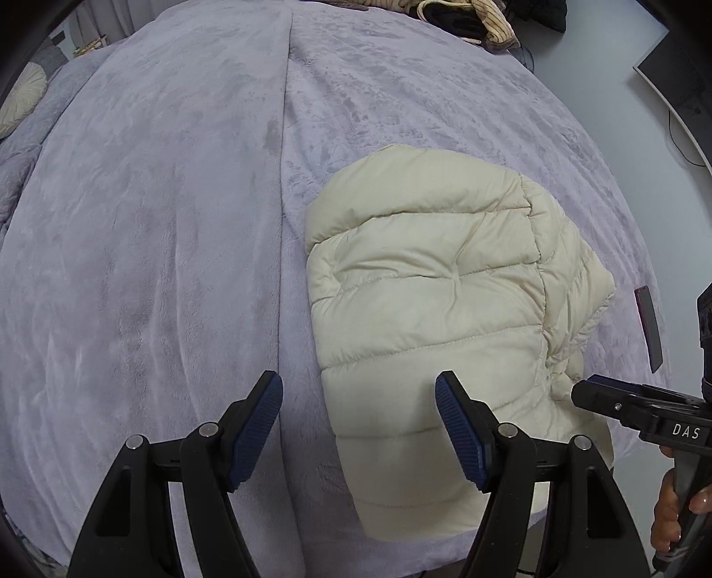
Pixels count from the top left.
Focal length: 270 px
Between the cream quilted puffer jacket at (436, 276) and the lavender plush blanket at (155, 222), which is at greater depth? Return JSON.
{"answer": "lavender plush blanket"}
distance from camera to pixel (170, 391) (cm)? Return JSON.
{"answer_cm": 18.1}
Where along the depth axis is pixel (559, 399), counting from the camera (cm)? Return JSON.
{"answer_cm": 14.9}
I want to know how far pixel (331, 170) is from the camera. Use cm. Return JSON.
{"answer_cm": 26.7}
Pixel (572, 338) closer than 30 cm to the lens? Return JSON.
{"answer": true}
